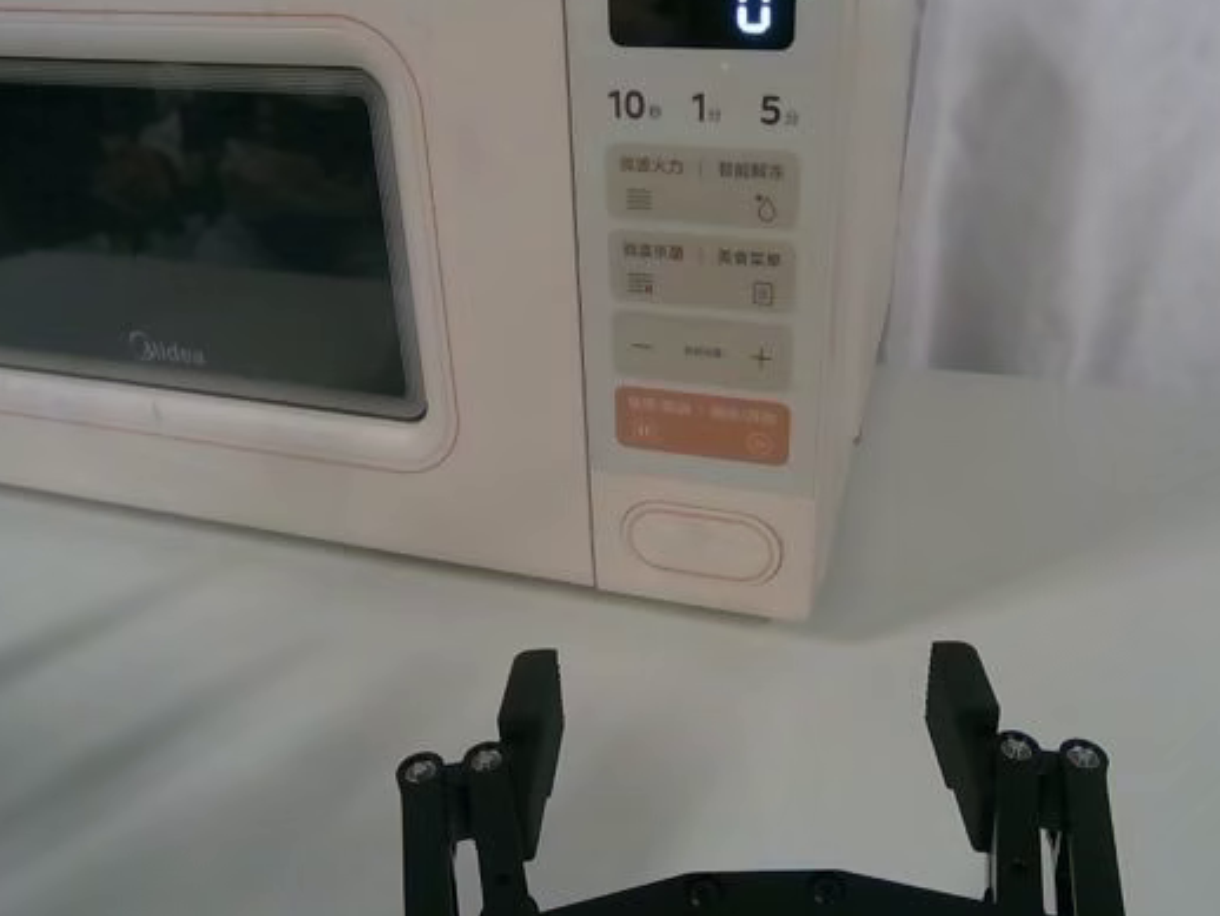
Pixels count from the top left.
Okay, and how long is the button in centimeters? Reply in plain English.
5.7 centimetres, roughly.
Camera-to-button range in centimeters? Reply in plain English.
Around 32.4 centimetres.
